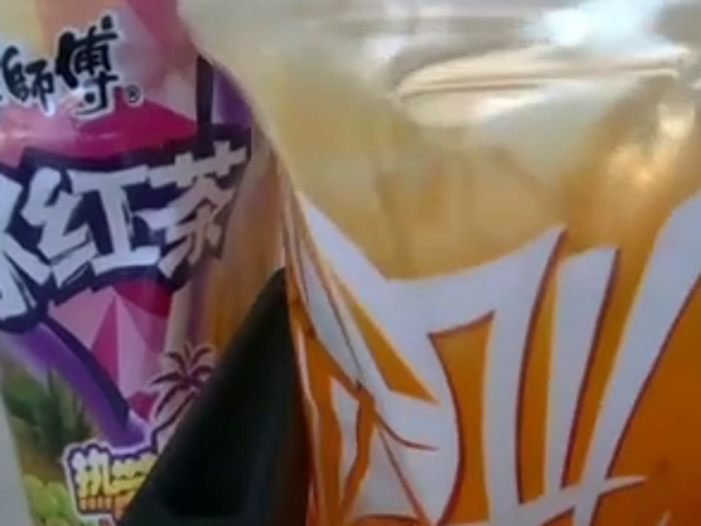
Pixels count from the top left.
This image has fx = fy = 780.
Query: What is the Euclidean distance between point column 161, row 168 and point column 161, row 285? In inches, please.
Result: 0.7 inches
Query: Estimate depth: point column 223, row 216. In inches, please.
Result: 4.8 inches
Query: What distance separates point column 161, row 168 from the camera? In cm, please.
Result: 11.3 centimetres
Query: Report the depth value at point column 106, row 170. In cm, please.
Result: 11.1 centimetres
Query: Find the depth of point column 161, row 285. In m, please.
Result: 0.121 metres
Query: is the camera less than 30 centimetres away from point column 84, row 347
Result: yes
